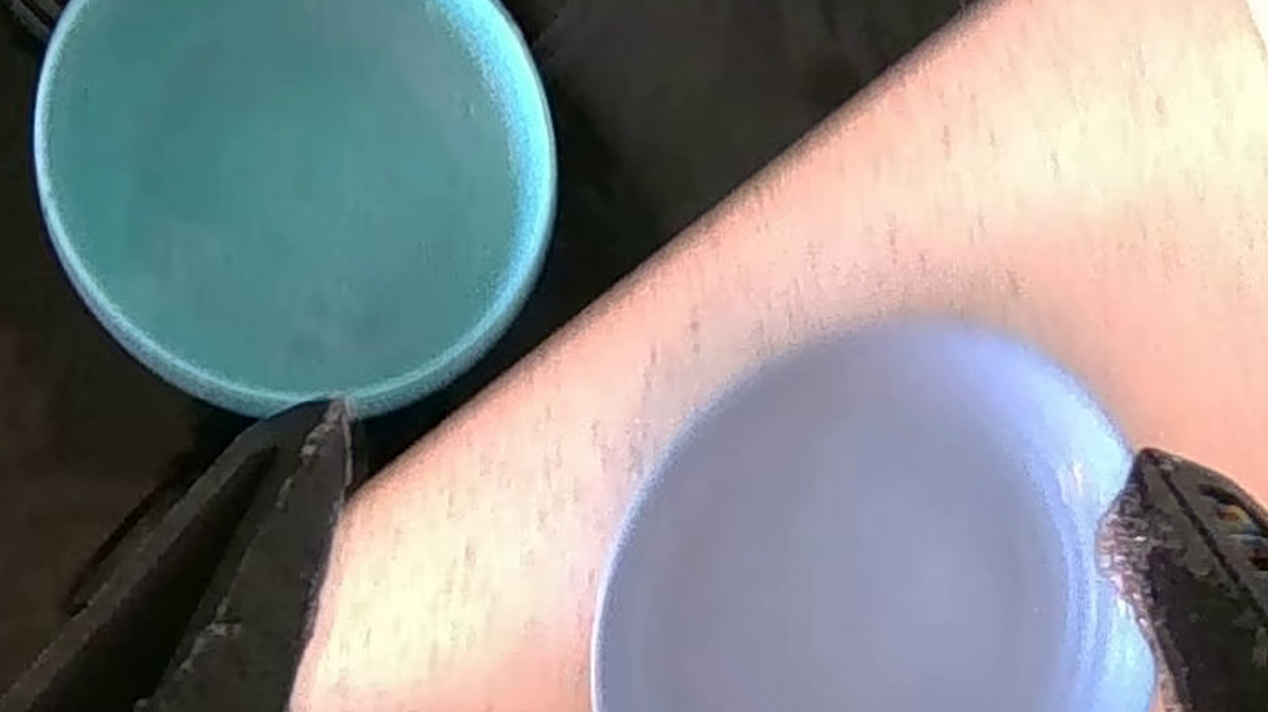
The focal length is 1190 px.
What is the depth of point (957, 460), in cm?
39.9
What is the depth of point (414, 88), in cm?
31.9
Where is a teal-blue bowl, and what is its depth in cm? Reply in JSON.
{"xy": [293, 103], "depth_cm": 31.5}
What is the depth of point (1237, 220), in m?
0.430
